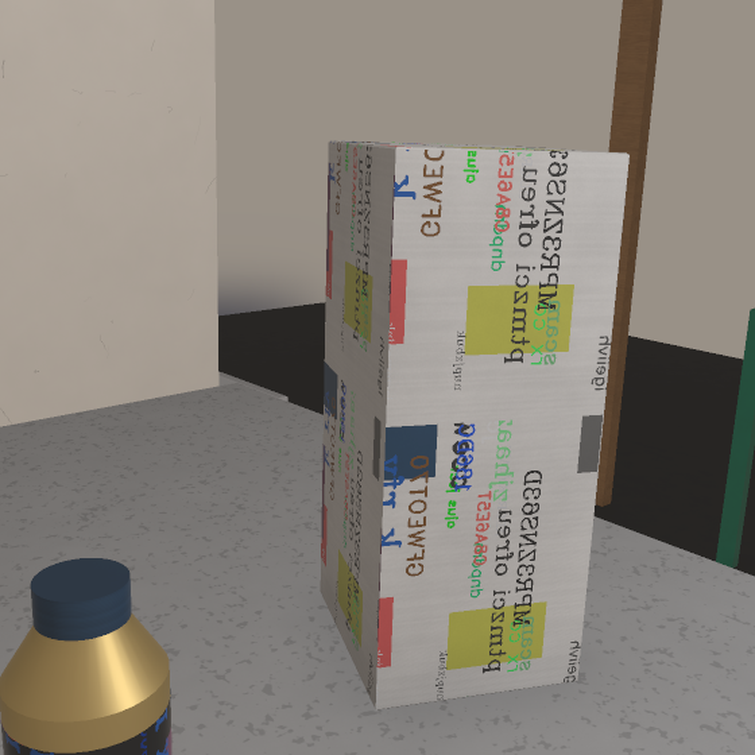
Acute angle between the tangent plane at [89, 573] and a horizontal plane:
0 deg
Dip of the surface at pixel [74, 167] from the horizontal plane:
90 deg
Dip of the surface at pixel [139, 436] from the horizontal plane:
0 deg
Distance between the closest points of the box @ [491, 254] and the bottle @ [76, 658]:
0.11 meters
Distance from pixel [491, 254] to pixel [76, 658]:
0.21 meters
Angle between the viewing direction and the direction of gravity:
75 deg
